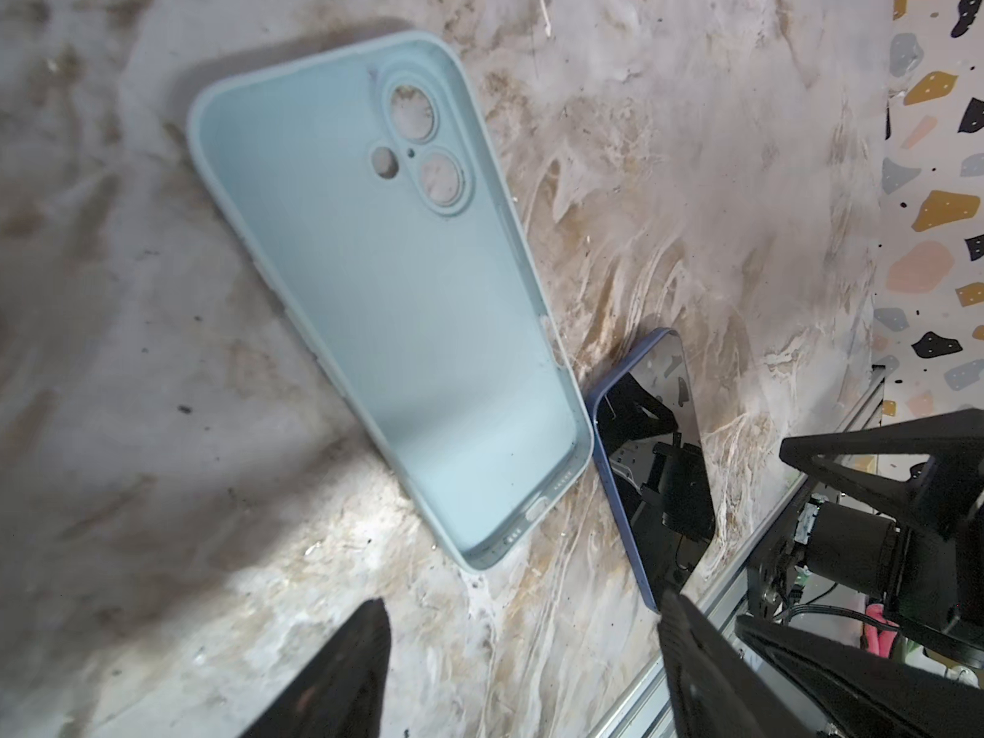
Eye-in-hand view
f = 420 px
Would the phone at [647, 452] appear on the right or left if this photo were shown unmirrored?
Right.
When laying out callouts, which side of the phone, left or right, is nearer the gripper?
Left.
